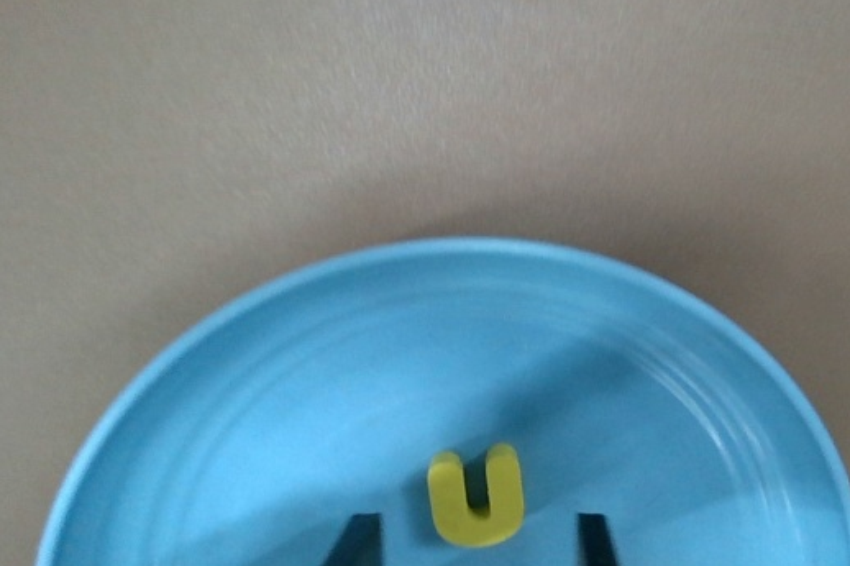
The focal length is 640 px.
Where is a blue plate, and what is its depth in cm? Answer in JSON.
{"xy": [302, 409], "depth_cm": 15.9}
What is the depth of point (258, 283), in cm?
15.9
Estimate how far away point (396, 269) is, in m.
0.145
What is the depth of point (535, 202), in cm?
16.1
